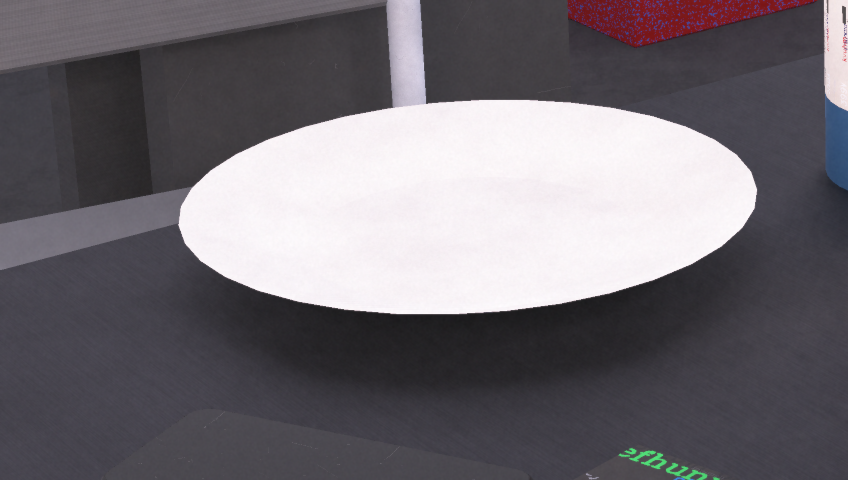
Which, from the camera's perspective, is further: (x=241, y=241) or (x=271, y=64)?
(x=271, y=64)

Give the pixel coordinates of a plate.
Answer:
(467, 207)

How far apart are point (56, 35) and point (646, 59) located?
1.836 metres

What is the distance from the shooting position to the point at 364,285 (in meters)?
1.399

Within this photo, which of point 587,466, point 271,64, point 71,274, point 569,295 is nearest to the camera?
point 587,466

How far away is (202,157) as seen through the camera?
2.629 meters

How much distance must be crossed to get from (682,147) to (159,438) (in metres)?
0.351

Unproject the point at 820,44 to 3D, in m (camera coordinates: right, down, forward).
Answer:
(0.534, -0.263, 4.243)

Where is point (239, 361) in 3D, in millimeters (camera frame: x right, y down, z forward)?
(-79, 52, 1340)

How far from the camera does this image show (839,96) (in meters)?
1.470

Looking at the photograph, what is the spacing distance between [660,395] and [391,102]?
1441mm

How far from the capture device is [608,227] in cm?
144.6

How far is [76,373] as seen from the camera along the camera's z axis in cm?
133.8

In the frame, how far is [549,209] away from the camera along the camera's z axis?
147.1 centimetres

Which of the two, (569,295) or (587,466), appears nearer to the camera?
(587,466)

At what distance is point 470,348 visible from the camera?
1.339 meters

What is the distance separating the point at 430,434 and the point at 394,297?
0.436 ft

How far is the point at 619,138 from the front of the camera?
1.516 meters
